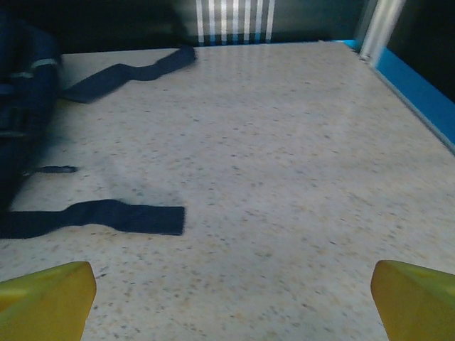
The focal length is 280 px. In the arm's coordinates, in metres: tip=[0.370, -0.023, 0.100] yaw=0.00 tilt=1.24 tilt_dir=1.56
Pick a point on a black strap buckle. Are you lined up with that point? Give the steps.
Black strap buckle: pixel (15, 117)
Going straight down, the gripper lands: below the image
Gap right in the image ≈ -0.169 m
Gap up in the image ≈ 0.143 m
Image right, in the arm's axes = (cos(yaw), sin(yaw)) = (cos(0.00), sin(0.00)) = (1.000, 0.000)
Image up, in the arm's axes = (-sin(yaw), cos(yaw)) = (0.000, 1.000)
Move = gap right * image right + gap up * image up = -0.169 * (1.000, 0.000) + 0.143 * (0.000, 1.000) = (-0.169, 0.143) m
Target = tip + move = (0.370, -0.023) + (-0.169, 0.143) = (0.201, 0.120) m
Distance to move = sqrt((-0.169)^2 + 0.143^2) = 0.221 m
Lined up (within 0.02 m)? 0.221 >= 0.02, so no
